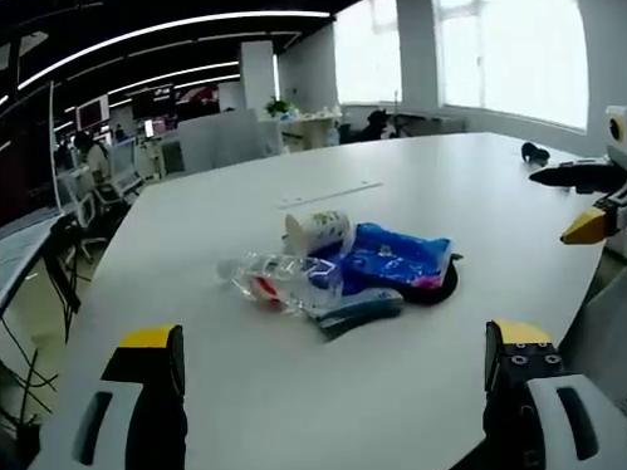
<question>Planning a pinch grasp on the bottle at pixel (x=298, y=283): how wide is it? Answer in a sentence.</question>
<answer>In reality, the bottle at pixel (x=298, y=283) is 0.059m wide.</answer>
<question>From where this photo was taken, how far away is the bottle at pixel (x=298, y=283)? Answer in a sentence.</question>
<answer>The image puts the bottle at pixel (x=298, y=283) at a depth of 0.332m.</answer>
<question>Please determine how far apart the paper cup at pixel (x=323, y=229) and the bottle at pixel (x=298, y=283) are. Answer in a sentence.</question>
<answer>The distance from the paper cup at pixel (x=323, y=229) to the bottle at pixel (x=298, y=283) is 0.088m.</answer>
